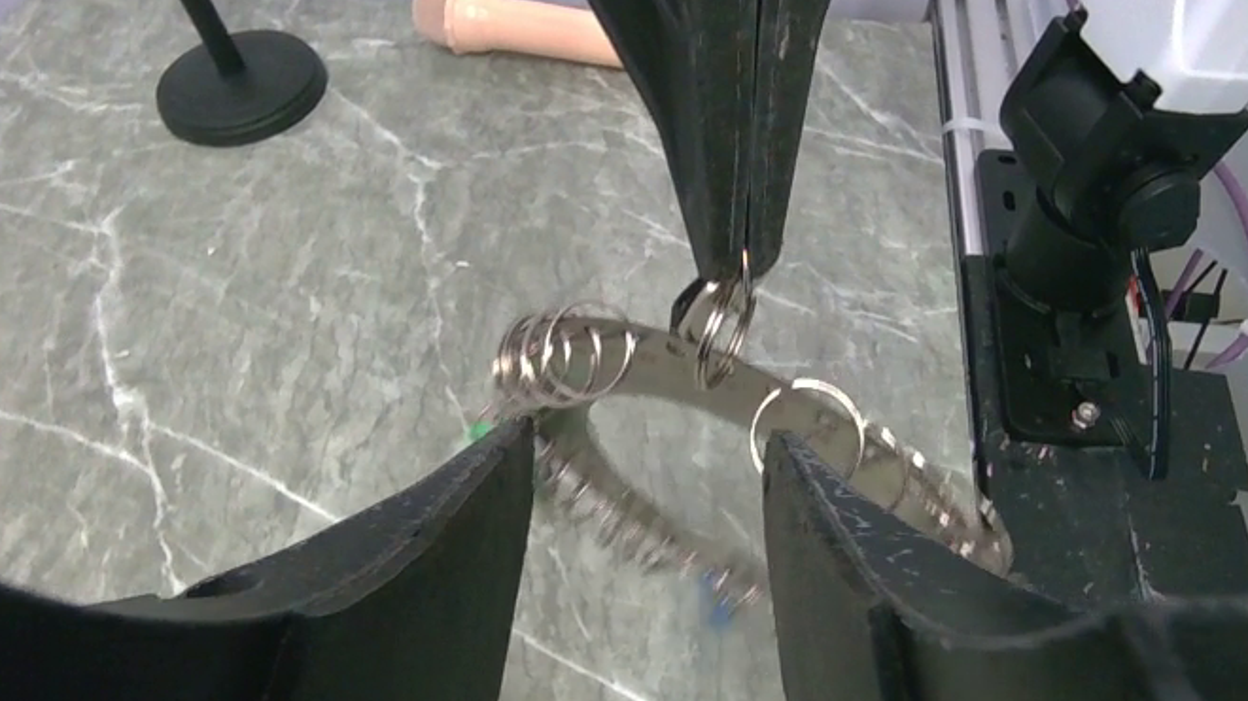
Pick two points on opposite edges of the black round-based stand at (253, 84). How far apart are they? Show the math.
Physical size ≈ 10.9 cm
Opposite edges: (160, 117), (321, 61)
Apparent size = sqrt((321 - 160)^2 + (117 - 61)^2) = 170 px
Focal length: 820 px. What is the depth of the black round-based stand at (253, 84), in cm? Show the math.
Depth = focal length * physical size / apparent size = 820 * 10.9 / 170 = 52.6 cm
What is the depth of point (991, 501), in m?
0.376
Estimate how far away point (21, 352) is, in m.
0.440
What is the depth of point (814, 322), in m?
0.442
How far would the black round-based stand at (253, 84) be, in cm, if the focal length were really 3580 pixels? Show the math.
Depth = focal length * physical size / apparent size = 3580 * 10.9 / 170 = 229.5 cm
